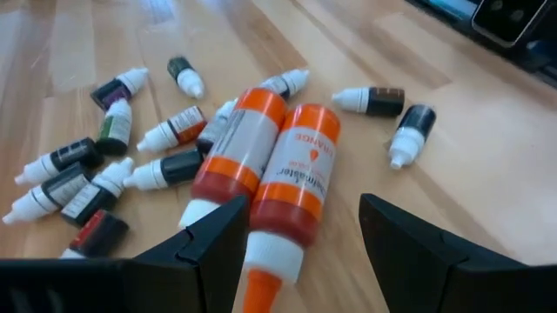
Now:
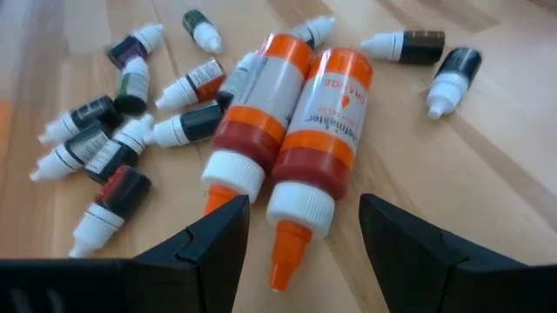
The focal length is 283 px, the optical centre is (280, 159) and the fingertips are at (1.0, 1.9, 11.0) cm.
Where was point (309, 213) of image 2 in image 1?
[279, 262]
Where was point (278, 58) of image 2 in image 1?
[254, 111]
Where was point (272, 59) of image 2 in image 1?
[249, 112]
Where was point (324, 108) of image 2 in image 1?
[294, 162]
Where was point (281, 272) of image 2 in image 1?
out of view
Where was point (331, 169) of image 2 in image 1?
[299, 220]
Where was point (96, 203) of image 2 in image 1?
[70, 249]
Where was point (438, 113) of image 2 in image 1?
[398, 165]
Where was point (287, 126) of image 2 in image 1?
[261, 176]
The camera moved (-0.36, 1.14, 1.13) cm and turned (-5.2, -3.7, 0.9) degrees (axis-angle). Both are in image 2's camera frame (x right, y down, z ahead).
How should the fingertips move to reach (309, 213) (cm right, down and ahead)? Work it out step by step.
In image 1: (279, 262)
Lens distortion: small
With the camera's turn undone = (279, 262) rotated by (5.2, 3.7, -0.9) degrees = (298, 234)
Disparity in y = 234 - 213 = 21 px
Pixels from centre = 234 - 159 = 75 px
Depth = (focal length * move down - pixels from centre * move ahead) / disparity = (283 * 1.14 - 75 * 1.13) / 21 = (322.62 - 84.75) / 21 = 237.87 / 21 = 11.3 cm
Right of the camera = (x - centre x) * depth / focal length = (309 - 280) * 11.3 / 283 = 1.2 cm
Down from the camera = (y - centre y) * depth / focal length = (213 - 159) * 11.3 / 283 = 2.2 cm
Offset = (right, down, depth) - fingertips = (1.2, 2.2, 11.3) - (1.0, 1.9, 11.0) = (0.2, 0.3, 0.3) cm
Between the fingers? yes
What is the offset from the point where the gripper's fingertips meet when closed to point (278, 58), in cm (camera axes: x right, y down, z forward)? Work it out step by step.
In image 1: (254, 111)
Lens distortion: small
With the camera's turn undone = (254, 111) rotated by (5.2, 3.7, -0.9) degrees = (271, 85)
Disparity in y = 85 - 58 = 27 px
Pixels from centre = 85 - 159 = -74 px
Depth = (focal length * move down - pixels from centre * move ahead) / disparity = (283 * 1.14 - (-74) * 1.13) / 27 = (322.62 - (-83.62)) / 27 = 406.24 / 27 = 15.0 cm
Right of the camera = (x - centre x) * depth / focal length = (278 - 280) * 15.0 / 283 = -0.1 cm
Down from the camera = (y - centre y) * depth / focal length = (58 - 159) * 15.0 / 283 = -5.4 cm
Offset = (right, down, depth) - fingertips = (-0.1, -5.4, 15.0) - (1.0, 1.9, 11.0) = (-1.1, -7.3, 4.0) cm
Between the fingers? no
